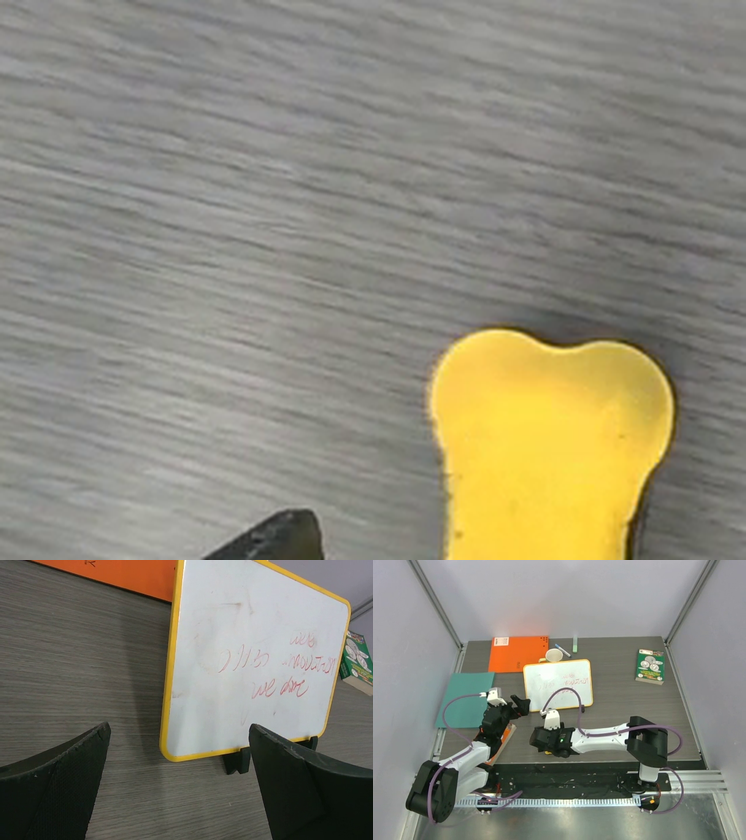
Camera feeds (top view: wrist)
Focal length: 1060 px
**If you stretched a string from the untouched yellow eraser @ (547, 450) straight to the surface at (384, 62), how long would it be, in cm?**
7.0 cm

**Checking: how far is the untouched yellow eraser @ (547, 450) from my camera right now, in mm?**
Around 164 mm.

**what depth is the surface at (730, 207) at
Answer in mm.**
Around 169 mm.

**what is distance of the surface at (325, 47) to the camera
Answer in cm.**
I'd say 18.8 cm.

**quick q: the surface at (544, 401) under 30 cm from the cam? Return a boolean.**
true

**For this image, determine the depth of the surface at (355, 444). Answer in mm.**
Estimated at 190 mm.

